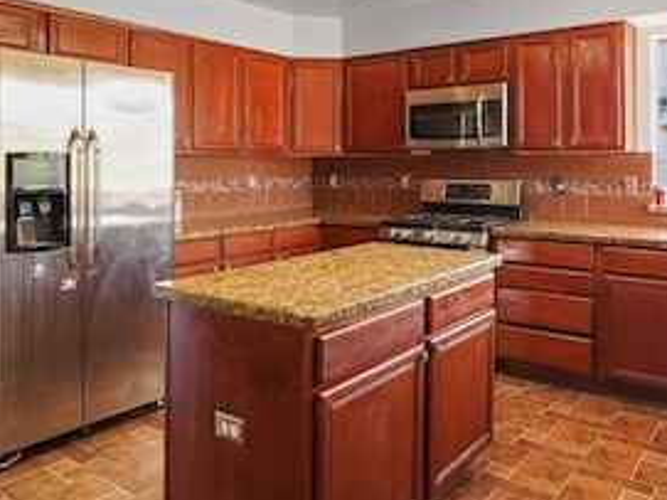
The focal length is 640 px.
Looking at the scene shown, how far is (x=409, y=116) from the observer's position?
4.66m

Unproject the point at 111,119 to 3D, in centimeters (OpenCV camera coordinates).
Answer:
(-115, -70, 327)

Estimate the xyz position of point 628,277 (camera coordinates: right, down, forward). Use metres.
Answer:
(1.67, 0.13, 3.59)

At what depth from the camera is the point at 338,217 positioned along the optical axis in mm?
5206

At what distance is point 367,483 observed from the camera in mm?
2120

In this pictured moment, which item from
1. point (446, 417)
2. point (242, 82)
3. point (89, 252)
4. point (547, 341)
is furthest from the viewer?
point (242, 82)

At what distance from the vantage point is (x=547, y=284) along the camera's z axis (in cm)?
386

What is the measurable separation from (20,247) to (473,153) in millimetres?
3118

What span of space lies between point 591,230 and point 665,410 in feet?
3.47

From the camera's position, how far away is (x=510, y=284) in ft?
13.1

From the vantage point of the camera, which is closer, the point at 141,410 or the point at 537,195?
the point at 141,410

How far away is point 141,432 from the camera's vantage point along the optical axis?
3413mm

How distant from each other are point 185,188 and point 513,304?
96.7 inches

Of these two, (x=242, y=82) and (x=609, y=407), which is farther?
(x=242, y=82)

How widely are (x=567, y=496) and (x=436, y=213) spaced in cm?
240

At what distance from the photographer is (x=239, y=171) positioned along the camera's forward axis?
5126mm

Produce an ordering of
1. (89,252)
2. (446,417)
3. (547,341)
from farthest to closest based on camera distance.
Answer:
(547,341) > (89,252) > (446,417)

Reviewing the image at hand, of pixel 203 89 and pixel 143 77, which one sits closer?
pixel 143 77

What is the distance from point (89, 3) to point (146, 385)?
2229 millimetres

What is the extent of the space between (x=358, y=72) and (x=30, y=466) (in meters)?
3.46

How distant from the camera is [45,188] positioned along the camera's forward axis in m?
3.05

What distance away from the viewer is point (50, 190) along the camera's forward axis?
308 cm

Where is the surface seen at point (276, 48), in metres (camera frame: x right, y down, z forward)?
(-0.46, -1.67, 5.02)
